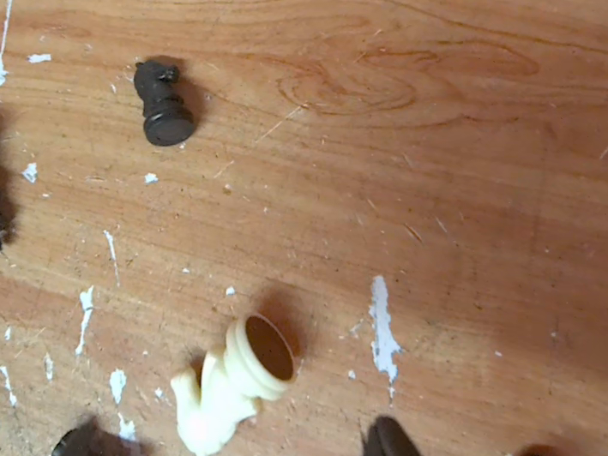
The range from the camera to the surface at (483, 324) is 18.7 centimeters.
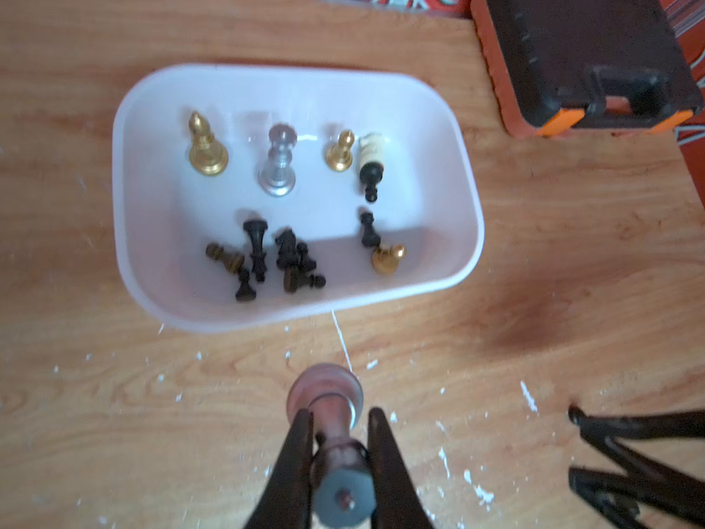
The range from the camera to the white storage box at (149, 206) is 19.6 centimeters.
